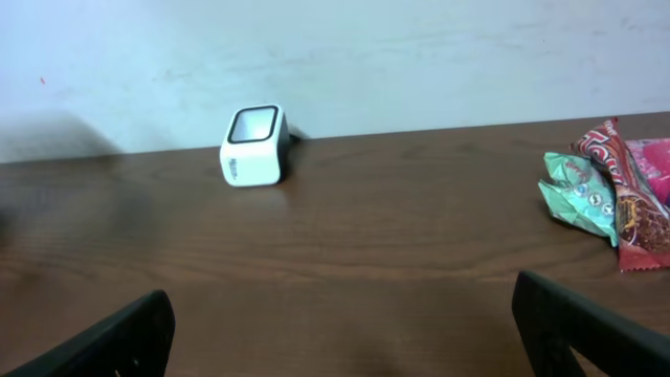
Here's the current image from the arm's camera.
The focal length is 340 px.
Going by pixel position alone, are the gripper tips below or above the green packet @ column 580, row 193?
below
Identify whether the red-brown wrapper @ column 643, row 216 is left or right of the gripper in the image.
right
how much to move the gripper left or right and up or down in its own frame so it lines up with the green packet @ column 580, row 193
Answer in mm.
right: 239 millimetres, down: 69 millimetres
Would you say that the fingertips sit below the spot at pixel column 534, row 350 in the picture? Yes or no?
no
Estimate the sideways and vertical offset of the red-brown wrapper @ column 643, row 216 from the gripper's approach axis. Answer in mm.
right: 262 millimetres, down: 69 millimetres
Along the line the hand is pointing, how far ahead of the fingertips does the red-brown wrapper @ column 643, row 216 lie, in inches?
about 7 inches
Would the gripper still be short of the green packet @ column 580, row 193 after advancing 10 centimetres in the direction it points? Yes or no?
yes
